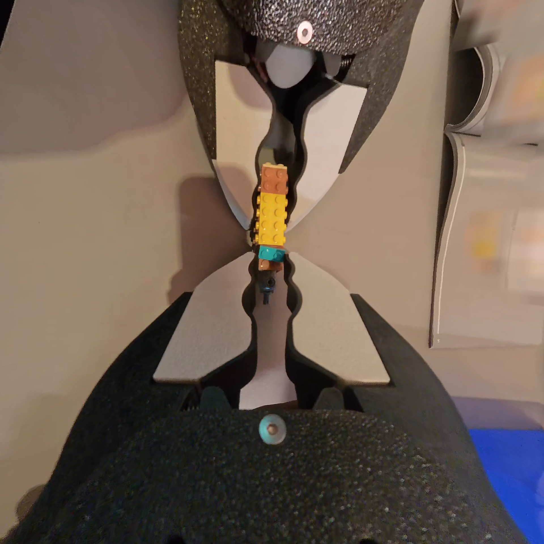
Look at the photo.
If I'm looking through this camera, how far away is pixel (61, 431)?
About 6.2 inches.
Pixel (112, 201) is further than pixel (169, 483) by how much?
About 4.5 inches.
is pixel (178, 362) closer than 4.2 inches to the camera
Yes.
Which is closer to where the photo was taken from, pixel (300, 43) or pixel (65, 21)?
Pixel (300, 43).
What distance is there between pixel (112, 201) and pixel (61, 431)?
About 6.4 inches.
